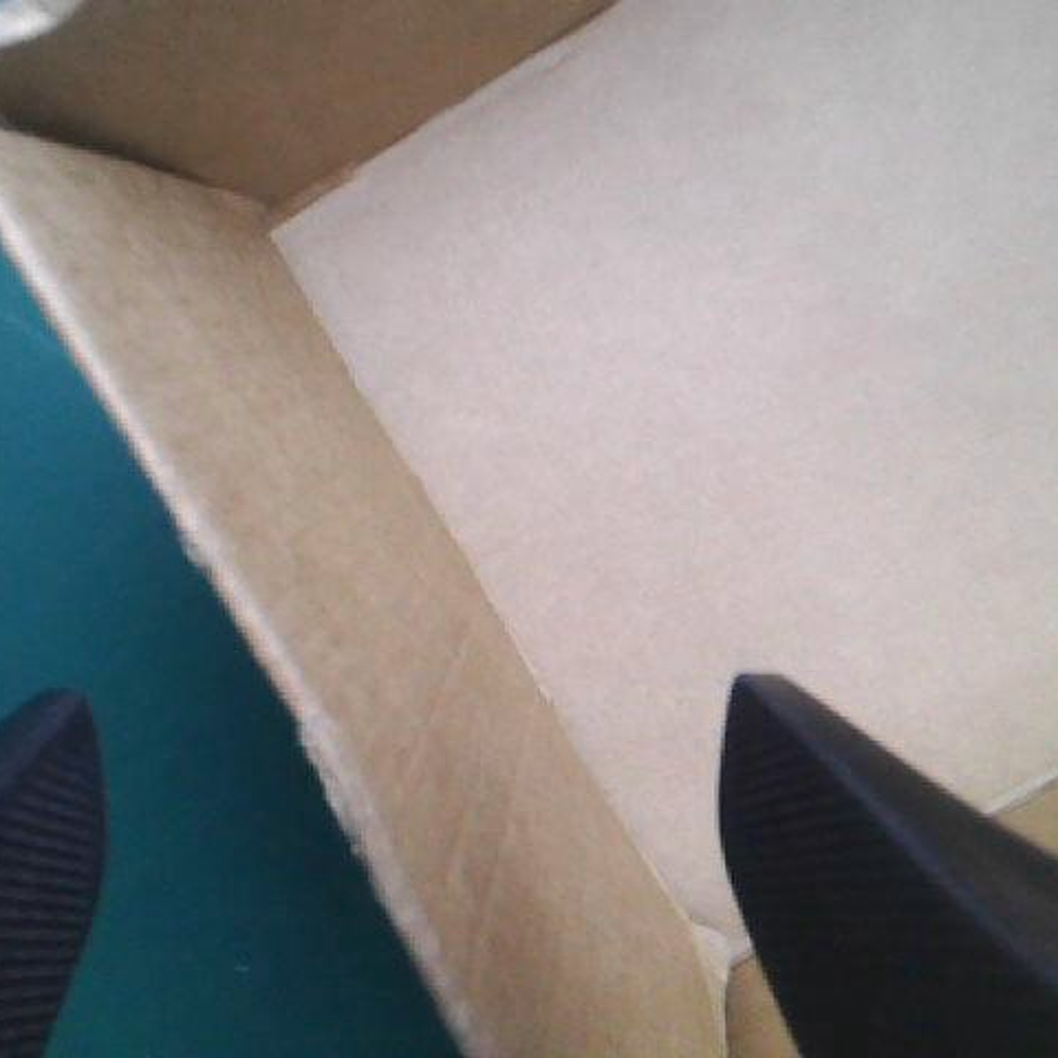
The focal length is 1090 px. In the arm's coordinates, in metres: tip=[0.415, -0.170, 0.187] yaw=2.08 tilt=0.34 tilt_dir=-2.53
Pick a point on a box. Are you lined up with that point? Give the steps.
Box: pixel (574, 362)
Where the gripper would land: (427, 613)
Offset right in the image: about 0.032 m
Offset up in the image: about 0.051 m
Image right, in the arm's axes = (cos(yaw), sin(yaw)) = (cos(2.08), sin(2.08)) = (-0.487, 0.873)
Image up, in the arm's axes = (-sin(yaw), cos(yaw)) = (-0.873, -0.487)
Move = offset right * image right + offset up * image up = 0.032 * (-0.487, 0.873) + 0.051 * (-0.873, -0.487) = (-0.060, 0.003) m
Goal = tip + move = (0.415, -0.170) + (-0.060, 0.003) = (0.355, -0.167) m
Distance to move = sqrt((-0.060)^2 + 0.003^2) = 0.060 m
Lined up (within 0.02 m)? 0.060 >= 0.02, so no
